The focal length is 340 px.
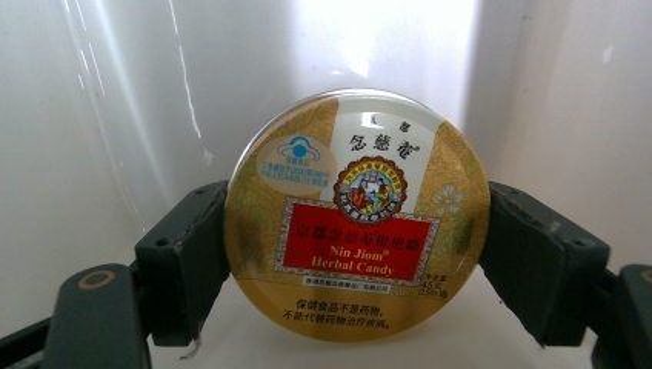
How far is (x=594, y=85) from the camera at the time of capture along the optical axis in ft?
0.428

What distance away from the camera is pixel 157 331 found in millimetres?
66

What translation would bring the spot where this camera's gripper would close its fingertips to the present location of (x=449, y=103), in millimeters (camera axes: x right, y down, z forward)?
(39, -37, 15)

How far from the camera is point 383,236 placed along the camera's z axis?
0.074m

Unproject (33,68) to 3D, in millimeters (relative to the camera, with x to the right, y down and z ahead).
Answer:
(-93, -37, 106)

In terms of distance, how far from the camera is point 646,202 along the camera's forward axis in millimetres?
161

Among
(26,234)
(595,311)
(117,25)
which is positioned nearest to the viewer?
(595,311)

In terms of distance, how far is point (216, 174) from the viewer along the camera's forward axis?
12.8 cm

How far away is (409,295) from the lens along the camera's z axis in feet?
0.260

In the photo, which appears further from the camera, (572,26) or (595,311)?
(572,26)

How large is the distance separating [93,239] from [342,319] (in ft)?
0.370

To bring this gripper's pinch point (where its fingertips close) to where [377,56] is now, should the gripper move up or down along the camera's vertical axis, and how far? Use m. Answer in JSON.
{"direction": "up", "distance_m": 0.051}

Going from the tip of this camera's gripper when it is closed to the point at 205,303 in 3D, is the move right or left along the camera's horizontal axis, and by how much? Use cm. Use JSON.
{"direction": "left", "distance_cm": 3.5}

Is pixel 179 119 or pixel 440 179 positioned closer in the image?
pixel 440 179

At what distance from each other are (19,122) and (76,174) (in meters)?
0.023

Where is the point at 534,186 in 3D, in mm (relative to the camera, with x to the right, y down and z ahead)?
(93, 1, 149)

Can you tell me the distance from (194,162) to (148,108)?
24 millimetres

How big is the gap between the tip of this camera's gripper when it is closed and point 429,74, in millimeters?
56

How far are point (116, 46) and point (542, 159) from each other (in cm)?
16.7

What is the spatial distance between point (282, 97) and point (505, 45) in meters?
0.083

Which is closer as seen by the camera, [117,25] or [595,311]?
[595,311]

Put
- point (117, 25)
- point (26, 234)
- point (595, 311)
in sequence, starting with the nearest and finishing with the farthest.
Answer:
point (595, 311), point (117, 25), point (26, 234)

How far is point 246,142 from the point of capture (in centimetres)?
12.4

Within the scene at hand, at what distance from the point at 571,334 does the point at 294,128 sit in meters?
0.068

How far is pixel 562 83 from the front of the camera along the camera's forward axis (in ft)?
0.423

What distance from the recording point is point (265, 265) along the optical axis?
0.074 m

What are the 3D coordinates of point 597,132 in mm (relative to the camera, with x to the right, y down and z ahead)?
(115, -22, 140)
